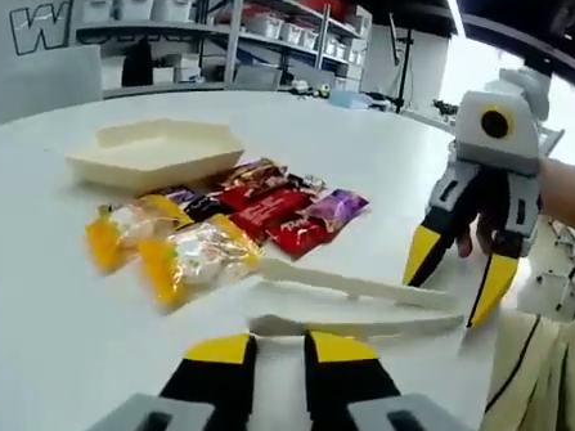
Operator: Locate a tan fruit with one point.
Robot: No tan fruit in view, so I can't say.
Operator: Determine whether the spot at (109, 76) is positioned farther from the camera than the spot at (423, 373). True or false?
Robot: True
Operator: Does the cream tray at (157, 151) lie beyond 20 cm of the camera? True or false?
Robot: True
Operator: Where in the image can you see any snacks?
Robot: (225, 221)
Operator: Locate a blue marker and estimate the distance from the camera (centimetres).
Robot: The camera can't see the blue marker from here.
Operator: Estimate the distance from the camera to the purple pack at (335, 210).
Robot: 22.9 cm
